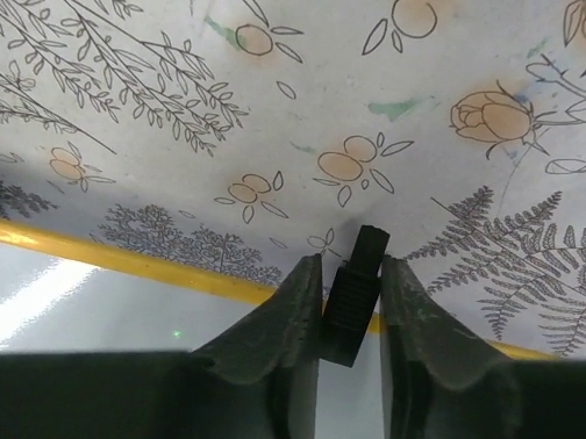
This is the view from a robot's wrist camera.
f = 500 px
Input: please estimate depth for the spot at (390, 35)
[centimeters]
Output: The depth is 10.3 cm.
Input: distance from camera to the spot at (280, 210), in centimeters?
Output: The depth is 16.5 cm.
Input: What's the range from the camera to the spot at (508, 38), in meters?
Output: The depth is 0.096 m.
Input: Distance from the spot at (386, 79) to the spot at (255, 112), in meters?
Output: Somewhere around 0.037 m.
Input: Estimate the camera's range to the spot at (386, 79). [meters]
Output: It's roughly 0.113 m from the lens.
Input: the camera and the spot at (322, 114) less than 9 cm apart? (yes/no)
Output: No
